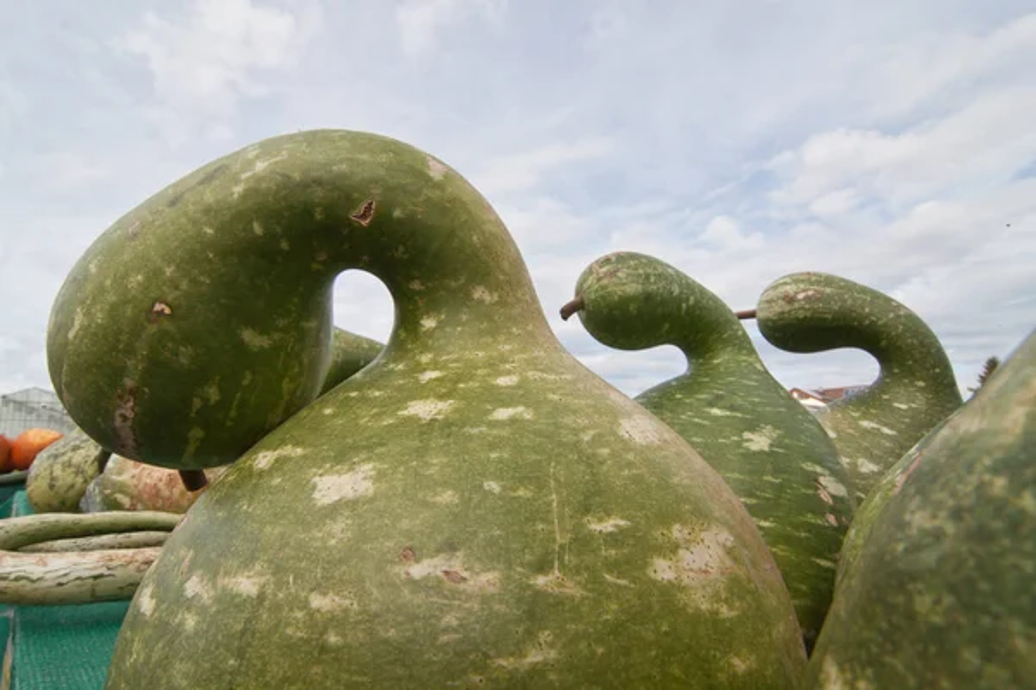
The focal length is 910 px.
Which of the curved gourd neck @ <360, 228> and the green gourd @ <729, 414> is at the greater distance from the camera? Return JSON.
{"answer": "green gourd"}
